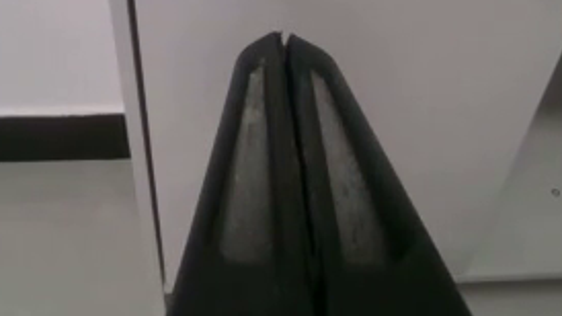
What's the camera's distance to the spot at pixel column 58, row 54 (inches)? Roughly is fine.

29 inches

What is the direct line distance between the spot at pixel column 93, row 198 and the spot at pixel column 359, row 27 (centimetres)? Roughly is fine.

55 centimetres

